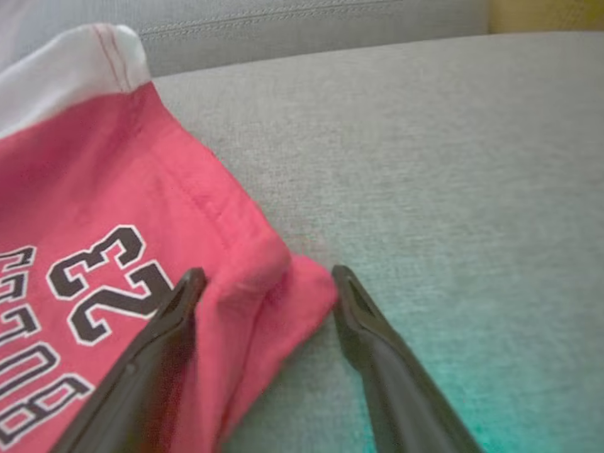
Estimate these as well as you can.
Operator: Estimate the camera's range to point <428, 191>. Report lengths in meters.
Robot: 0.124 m.
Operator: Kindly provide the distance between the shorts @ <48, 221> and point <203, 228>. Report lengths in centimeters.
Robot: 5.7 cm.
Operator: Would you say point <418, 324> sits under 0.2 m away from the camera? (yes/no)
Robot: Yes.
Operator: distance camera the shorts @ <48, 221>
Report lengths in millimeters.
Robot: 101 mm.
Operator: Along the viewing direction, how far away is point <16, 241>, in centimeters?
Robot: 9.5 cm.
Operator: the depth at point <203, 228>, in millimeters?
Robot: 106 mm.
